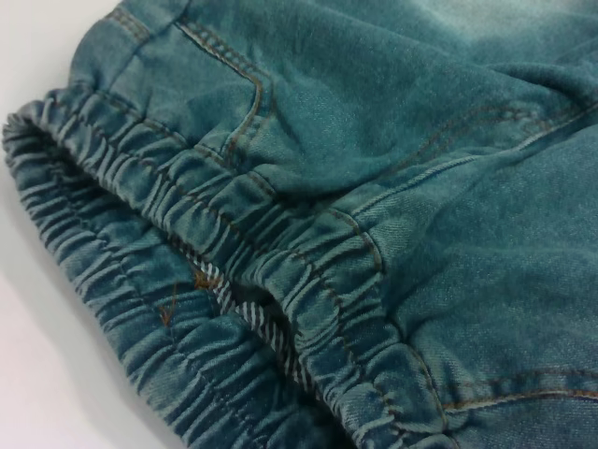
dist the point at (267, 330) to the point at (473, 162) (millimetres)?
Best guess: 124 millimetres.
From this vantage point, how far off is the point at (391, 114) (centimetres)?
The depth is 27.9 centimetres.
